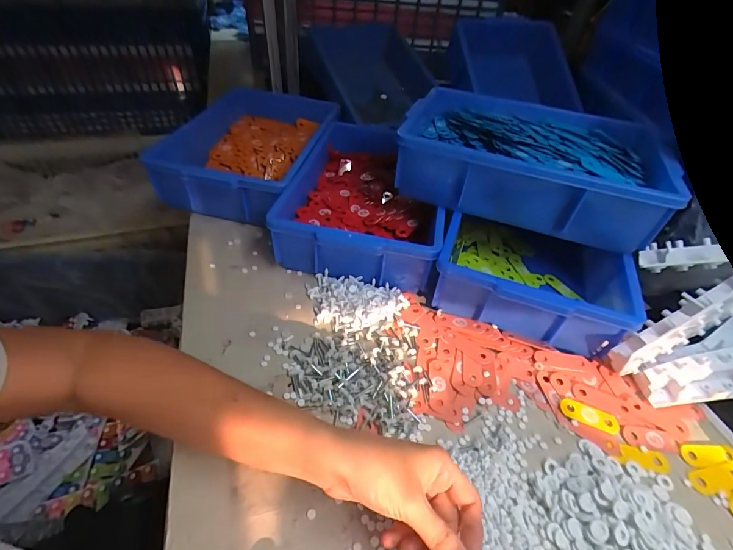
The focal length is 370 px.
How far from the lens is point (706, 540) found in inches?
13.84

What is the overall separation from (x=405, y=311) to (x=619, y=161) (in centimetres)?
39.7

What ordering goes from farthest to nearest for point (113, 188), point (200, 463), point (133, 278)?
point (113, 188), point (133, 278), point (200, 463)

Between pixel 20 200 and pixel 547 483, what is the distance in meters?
1.579

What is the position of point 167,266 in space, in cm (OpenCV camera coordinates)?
(-52.0, -2.2, 96.6)

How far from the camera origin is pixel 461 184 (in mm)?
517

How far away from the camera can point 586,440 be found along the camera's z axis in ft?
1.341

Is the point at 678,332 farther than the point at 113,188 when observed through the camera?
No

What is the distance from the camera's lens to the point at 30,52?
3.426ft

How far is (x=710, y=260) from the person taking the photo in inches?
17.95

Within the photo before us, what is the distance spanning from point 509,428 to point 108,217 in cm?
118.4

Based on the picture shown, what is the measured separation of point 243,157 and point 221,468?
561mm

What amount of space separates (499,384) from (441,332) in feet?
0.321

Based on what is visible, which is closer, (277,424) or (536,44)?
(277,424)

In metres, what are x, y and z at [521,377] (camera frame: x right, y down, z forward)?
(0.193, 0.128, 0.462)

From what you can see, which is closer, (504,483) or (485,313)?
(504,483)

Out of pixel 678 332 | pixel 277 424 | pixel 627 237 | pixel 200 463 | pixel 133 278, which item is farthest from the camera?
pixel 133 278

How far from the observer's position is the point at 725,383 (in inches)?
17.80

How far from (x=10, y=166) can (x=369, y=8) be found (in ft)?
4.141

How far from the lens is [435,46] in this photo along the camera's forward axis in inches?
50.02

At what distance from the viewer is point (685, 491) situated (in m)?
0.384

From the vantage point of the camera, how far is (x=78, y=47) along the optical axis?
1.060 m

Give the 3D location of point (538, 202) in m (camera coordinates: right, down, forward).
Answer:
(0.231, -0.098, 0.498)
